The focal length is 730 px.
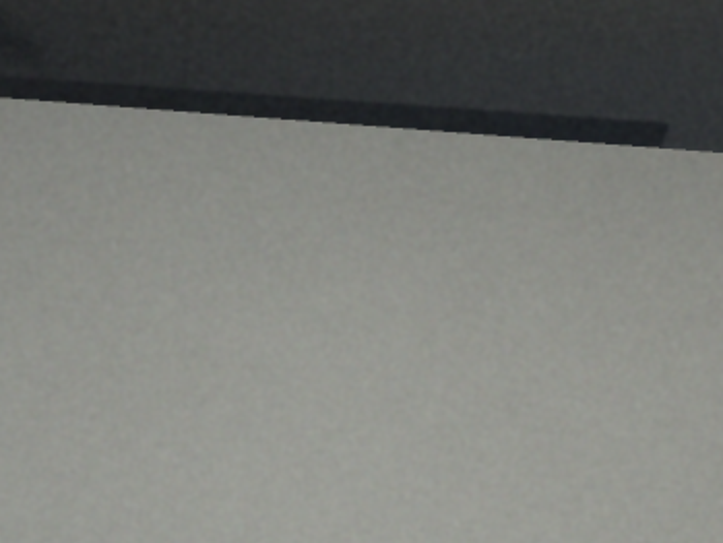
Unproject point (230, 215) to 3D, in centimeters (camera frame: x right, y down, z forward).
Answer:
(-6.4, -2.6, 35.5)

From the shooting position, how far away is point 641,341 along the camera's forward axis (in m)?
0.297

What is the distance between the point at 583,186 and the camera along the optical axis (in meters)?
0.359

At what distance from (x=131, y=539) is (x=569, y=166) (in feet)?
0.862

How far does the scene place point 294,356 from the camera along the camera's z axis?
0.976 ft

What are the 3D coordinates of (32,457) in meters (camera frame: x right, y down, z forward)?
(-0.126, 0.071, 0.270)

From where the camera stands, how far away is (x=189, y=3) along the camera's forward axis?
449 mm

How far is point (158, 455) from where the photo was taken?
26.9cm

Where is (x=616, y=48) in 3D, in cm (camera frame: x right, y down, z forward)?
(14.1, -12.3, 42.3)

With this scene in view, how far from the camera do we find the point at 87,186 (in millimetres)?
373

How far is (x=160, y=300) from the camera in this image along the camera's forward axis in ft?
1.050

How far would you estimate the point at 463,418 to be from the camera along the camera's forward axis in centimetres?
27.6

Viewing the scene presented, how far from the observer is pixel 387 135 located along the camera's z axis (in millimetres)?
391
